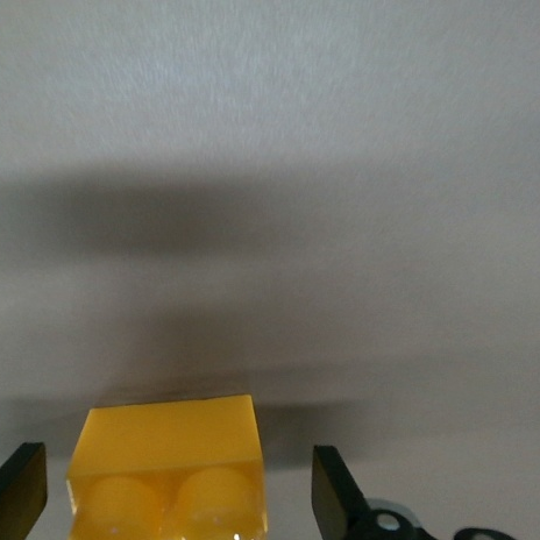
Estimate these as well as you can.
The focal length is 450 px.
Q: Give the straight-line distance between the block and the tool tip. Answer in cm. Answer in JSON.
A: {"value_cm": 2.4}
